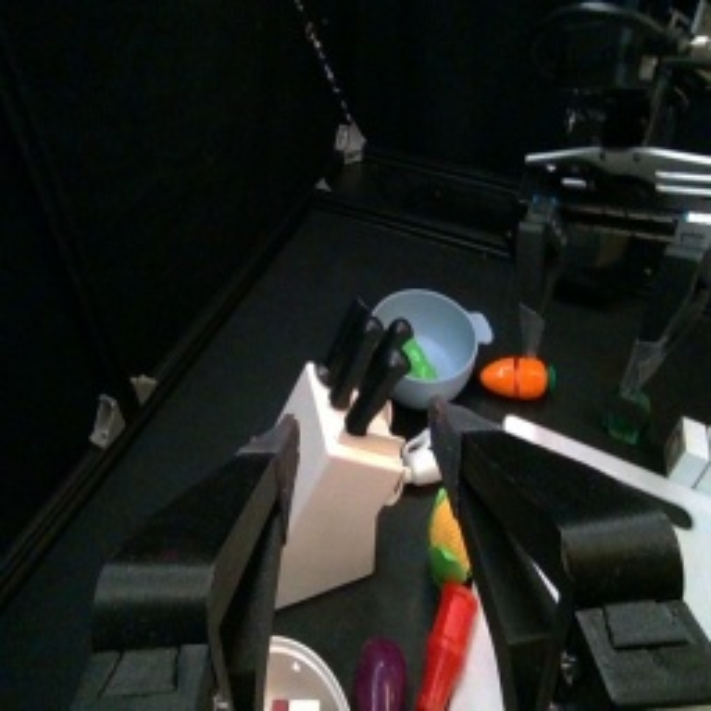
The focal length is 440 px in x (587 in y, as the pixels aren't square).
State how much farther from the camera the spot at x=398, y=109 is than the spot at x=112, y=143. (in cm) Answer: 45.3 centimeters
State how much farther from the camera the spot at x=451, y=165 is than the spot at x=12, y=512. (in cm) Answer: 47.6 centimeters
State how much farther from the camera the spot at x=379, y=143 is than the spot at x=190, y=148. (in cm) Answer: 40.6 centimeters
Tell me how far into the scene the spot at x=623, y=601 sits, measured from the camera. (in cm) Answer: 7.1 centimeters
